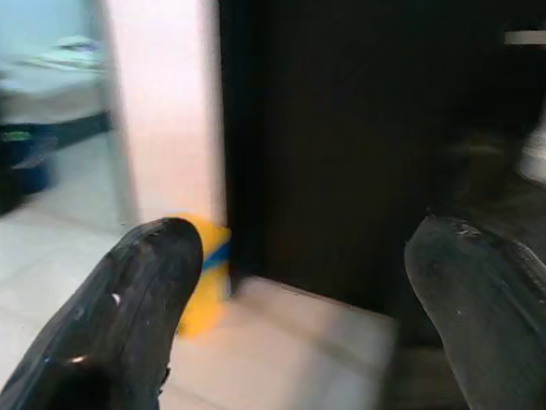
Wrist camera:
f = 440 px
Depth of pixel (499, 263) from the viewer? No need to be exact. 7 cm
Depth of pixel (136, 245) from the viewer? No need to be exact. 8 cm
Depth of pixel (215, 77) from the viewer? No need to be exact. 103 cm
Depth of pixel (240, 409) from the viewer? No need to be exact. 98 cm
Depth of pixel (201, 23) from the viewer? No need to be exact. 99 cm
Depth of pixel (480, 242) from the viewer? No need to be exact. 8 cm
